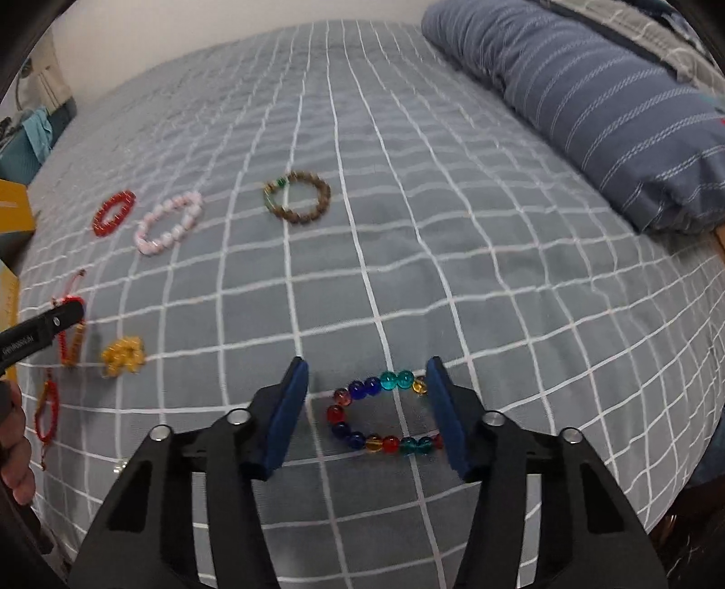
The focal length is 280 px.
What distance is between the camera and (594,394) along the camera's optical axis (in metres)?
0.14

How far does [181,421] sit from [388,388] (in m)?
0.13

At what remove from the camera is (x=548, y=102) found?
25.7 cm

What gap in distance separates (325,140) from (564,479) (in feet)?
1.09

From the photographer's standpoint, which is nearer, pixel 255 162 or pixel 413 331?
pixel 413 331

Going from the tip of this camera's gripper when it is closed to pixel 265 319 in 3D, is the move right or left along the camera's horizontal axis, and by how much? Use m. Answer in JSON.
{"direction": "left", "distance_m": 0.065}

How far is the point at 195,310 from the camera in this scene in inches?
6.40

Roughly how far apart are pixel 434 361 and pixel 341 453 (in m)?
0.07

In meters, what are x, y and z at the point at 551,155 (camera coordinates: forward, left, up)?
(0.285, -0.246, 0.190)

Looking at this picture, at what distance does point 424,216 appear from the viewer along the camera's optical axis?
0.684ft

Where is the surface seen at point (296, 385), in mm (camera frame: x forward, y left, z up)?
(98, 28, -34)

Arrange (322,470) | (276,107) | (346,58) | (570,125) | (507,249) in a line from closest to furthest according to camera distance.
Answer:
(322,470), (507,249), (570,125), (276,107), (346,58)

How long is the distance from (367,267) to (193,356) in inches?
5.06

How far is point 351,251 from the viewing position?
0.19 meters

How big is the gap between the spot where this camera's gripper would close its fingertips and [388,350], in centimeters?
3.1

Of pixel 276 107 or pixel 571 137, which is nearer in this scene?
pixel 571 137

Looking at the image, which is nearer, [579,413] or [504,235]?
[579,413]

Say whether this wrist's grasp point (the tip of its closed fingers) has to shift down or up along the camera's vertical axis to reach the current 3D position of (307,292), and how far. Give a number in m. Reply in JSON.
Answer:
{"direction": "up", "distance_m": 0.038}

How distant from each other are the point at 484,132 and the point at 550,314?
0.890ft

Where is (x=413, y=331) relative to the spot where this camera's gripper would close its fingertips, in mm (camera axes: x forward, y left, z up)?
(35, -25, 15)

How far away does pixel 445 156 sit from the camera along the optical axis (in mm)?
259

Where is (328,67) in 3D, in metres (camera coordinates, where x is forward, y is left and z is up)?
(0.458, 0.092, 0.501)

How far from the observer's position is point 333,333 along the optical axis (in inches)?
6.35

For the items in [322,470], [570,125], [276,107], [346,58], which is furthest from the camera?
[346,58]

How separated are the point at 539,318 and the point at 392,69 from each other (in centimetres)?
58.4

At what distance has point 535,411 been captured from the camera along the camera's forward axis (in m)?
0.14

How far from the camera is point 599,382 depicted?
0.14 metres
